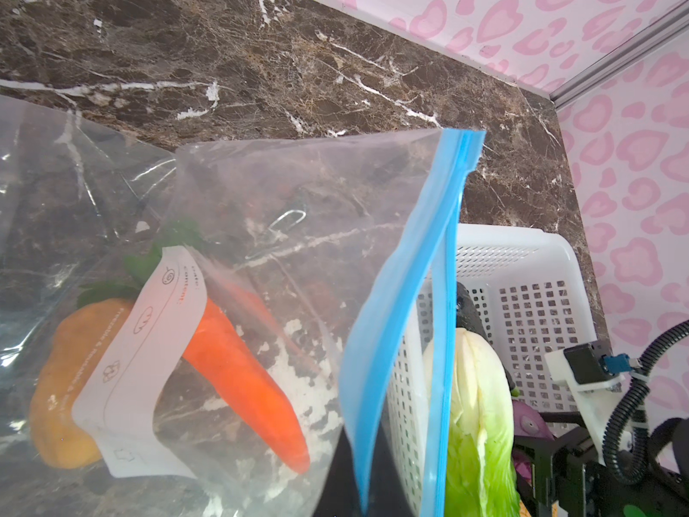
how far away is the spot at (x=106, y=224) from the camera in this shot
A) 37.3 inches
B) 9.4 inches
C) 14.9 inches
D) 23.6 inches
B)
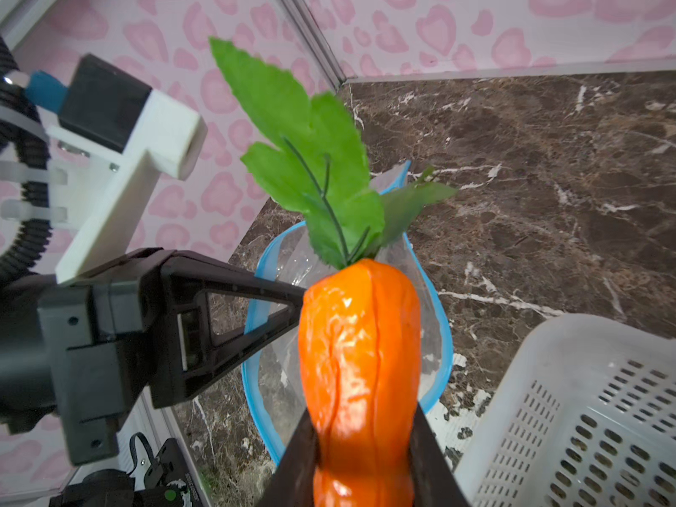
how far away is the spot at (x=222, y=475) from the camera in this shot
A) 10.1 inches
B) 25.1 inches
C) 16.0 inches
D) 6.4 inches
C)
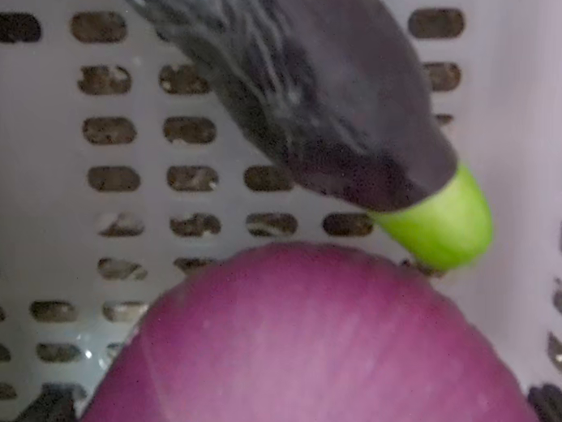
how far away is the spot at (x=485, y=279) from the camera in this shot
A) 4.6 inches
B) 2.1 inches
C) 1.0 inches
A)
